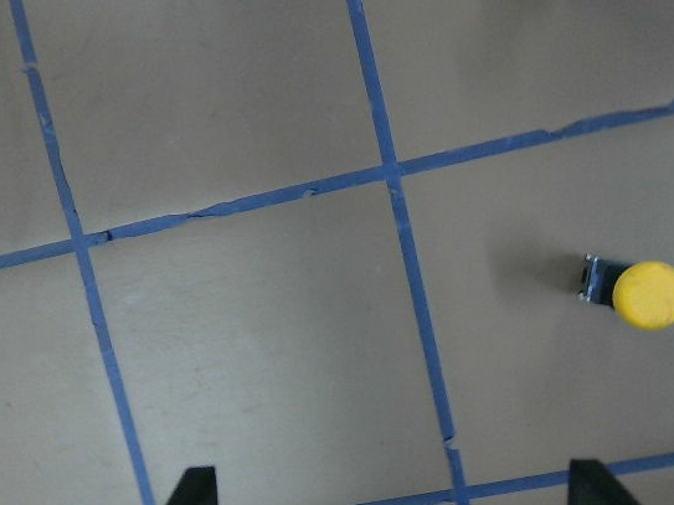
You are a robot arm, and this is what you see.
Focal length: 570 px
At what distance from the camera does pixel (262,277) appear in inches? Return JSON. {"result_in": 16.6}
What's the length of the vector from pixel (396,253) to pixel (232,25) in inches? Return JSON. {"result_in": 7.7}
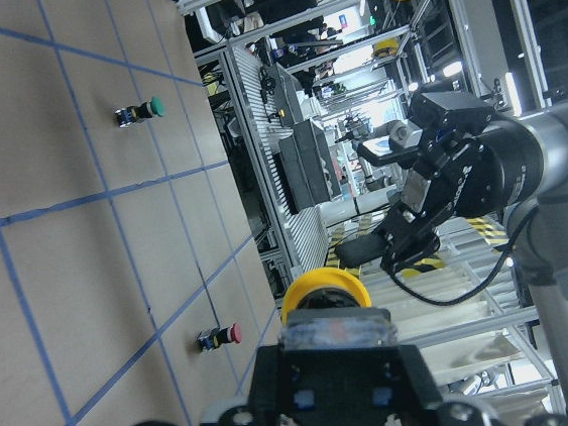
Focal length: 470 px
At what distance from the camera does pixel (292,157) appear in inches? Return JSON. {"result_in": 81.3}
What's the length of the vector from pixel (292,157) to pixel (564,179) in inches? Return JSON. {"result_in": 65.8}
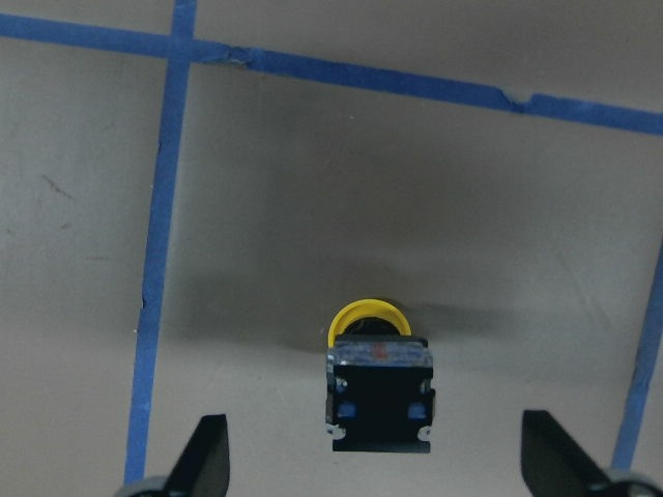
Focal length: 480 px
At what distance from the camera does pixel (231,307) appear in inches? Return JSON. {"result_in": 9.0}
What's the length of the vector from pixel (432,456) to pixel (603,386) in inches? Return JSON. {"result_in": 3.5}
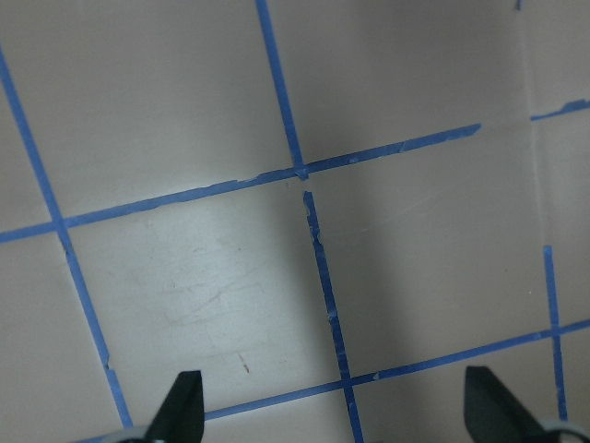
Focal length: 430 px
At what distance from the camera does pixel (548,66) appear in inches? Return JSON. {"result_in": 16.4}
What's the length of the vector from pixel (548,66) to pixel (301,399) in inches? Return JSON. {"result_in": 16.9}
